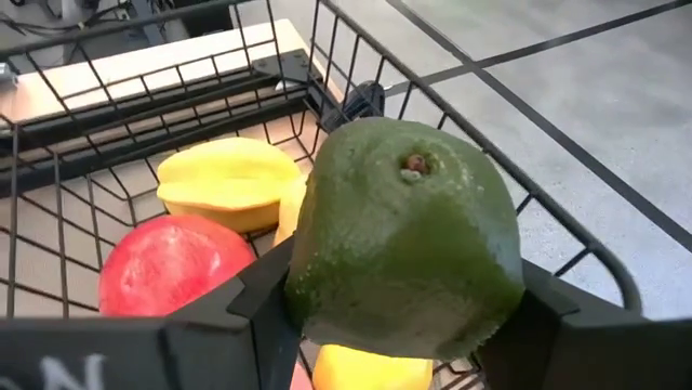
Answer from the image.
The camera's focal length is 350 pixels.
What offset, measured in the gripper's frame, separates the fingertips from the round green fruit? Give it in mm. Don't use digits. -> Right zero millimetres, up twenty-five millimetres, back thirty-seven millimetres.
